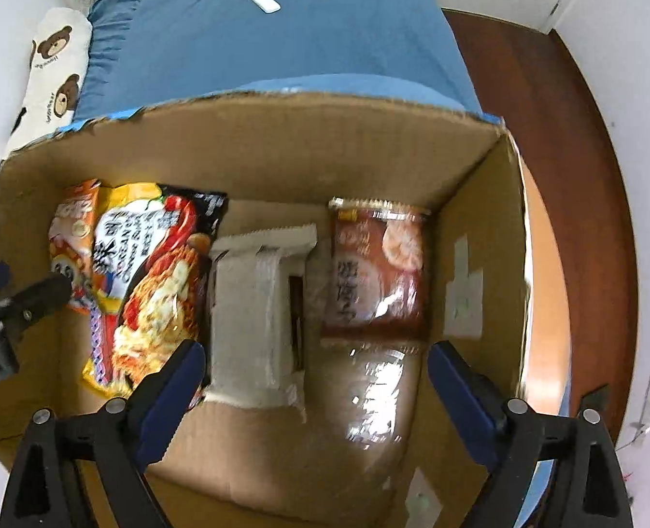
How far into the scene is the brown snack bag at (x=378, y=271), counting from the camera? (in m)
Its depth is about 0.173 metres.
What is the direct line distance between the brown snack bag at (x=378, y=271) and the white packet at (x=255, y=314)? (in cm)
Straight line: 7.4 centimetres.
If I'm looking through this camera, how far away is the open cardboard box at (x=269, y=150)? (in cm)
The camera is 13.4 centimetres from the open cardboard box at (x=269, y=150).
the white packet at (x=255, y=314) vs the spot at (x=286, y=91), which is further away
The white packet at (x=255, y=314) is further.
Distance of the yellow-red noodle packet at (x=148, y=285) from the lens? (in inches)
6.3 inches from the camera.
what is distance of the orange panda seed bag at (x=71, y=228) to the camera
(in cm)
Looks like 16.9 centimetres.
